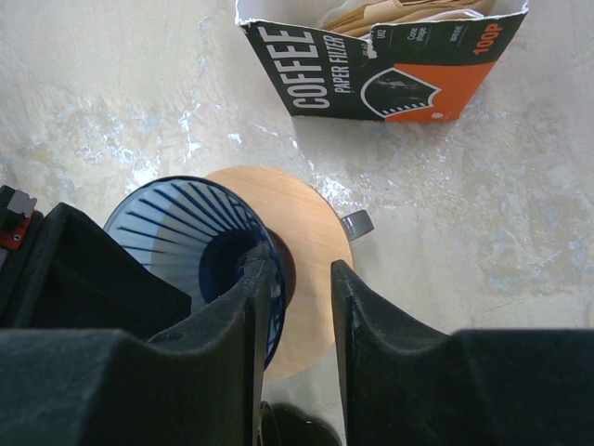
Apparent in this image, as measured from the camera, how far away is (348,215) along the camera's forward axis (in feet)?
0.888

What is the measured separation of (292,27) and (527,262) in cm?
23.3

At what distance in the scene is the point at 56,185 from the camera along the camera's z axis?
13.07 inches

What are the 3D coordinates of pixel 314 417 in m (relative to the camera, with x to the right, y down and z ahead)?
(0.009, 0.150, 0.286)

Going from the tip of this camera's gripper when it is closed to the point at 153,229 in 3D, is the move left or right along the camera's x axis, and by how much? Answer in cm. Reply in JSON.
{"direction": "left", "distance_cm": 7.2}

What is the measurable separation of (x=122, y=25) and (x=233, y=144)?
160 mm

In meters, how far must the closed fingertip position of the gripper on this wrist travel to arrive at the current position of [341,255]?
0.051

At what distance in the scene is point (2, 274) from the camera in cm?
11.0

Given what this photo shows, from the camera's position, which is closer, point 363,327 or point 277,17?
point 363,327

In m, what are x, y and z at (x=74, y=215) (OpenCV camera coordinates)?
(-0.084, -0.005, 0.133)

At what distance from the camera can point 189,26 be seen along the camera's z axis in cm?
32.2

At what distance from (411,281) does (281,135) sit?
157 millimetres

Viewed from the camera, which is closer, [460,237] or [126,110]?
[460,237]

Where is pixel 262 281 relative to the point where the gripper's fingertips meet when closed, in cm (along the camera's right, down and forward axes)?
(-1.2, 0.1, -3.2)

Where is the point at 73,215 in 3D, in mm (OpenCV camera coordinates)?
(-84, -5, 133)

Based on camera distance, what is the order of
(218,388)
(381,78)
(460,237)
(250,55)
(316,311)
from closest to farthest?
(218,388)
(316,311)
(381,78)
(460,237)
(250,55)

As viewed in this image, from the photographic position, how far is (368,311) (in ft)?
0.297

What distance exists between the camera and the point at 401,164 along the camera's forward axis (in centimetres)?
28.8

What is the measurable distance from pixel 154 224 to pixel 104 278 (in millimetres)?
37

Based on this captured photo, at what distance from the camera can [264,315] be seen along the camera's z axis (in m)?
0.124

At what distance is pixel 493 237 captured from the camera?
0.902ft

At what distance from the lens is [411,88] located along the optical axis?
0.754 ft

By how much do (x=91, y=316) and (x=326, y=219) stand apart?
4.62 inches

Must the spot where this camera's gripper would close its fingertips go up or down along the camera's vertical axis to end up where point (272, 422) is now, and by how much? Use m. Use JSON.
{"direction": "down", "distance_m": 0.112}

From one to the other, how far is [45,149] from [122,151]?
0.080 meters

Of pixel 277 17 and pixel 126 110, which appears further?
pixel 126 110

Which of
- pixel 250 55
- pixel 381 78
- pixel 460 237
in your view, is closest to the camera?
pixel 381 78
